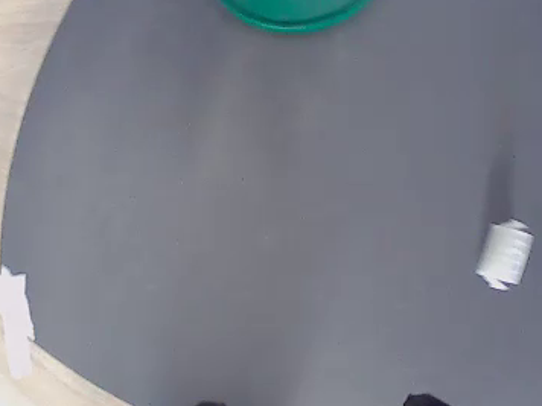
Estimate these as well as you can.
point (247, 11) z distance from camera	189 mm
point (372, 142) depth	184 mm
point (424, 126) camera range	182 mm
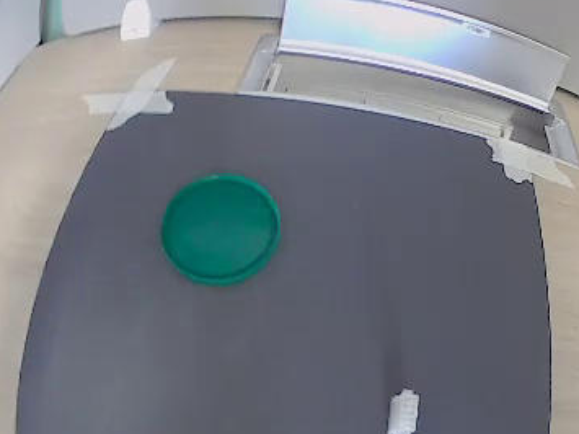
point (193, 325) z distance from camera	284 mm
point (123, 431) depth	241 mm
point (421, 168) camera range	364 mm
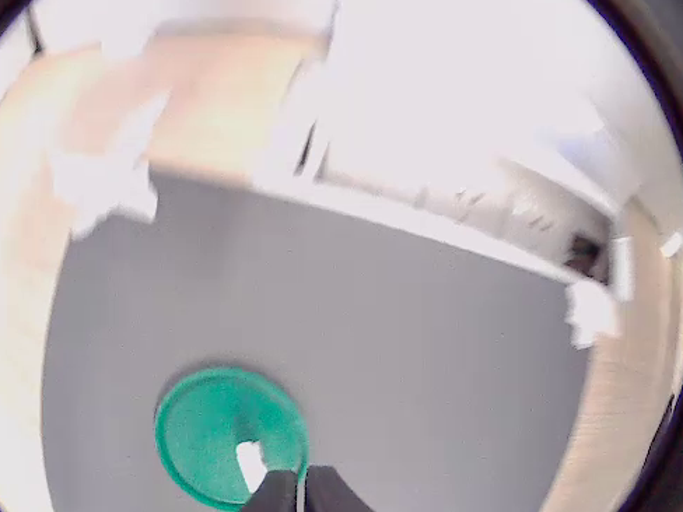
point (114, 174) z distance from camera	219 mm
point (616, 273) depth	261 mm
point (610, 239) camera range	275 mm
